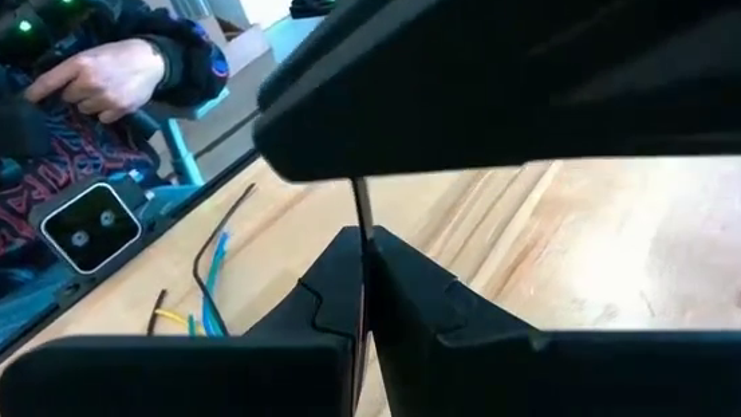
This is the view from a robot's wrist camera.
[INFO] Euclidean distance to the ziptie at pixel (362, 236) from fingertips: 14 mm
